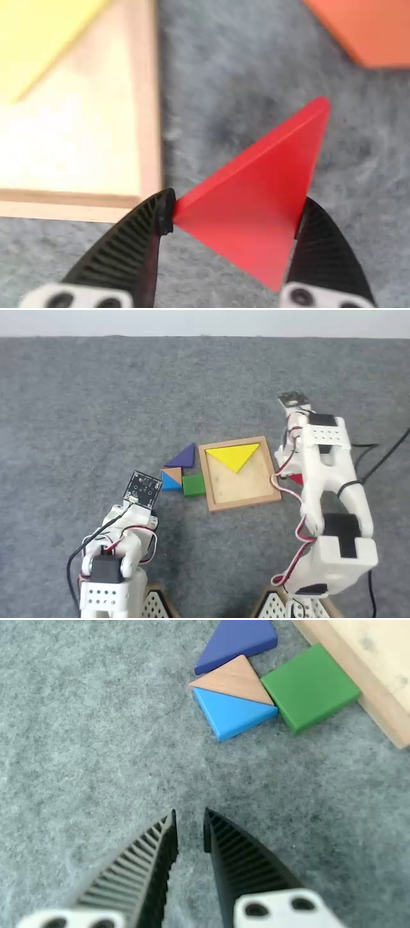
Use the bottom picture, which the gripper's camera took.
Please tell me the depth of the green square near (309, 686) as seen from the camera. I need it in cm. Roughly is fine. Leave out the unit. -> 15
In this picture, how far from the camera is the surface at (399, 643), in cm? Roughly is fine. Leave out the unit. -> 14
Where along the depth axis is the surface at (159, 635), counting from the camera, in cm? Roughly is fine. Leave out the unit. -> 18
